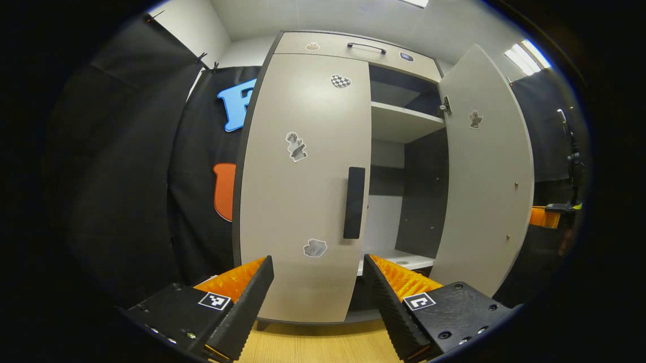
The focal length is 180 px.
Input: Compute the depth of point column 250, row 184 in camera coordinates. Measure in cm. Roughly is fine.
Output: 32 centimetres
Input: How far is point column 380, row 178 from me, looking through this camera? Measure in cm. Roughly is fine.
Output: 65 centimetres
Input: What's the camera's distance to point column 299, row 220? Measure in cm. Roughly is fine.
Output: 32 centimetres
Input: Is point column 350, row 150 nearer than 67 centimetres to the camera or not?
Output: yes
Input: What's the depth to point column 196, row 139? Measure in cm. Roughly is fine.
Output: 69 centimetres
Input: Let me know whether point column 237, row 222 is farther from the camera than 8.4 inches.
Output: yes
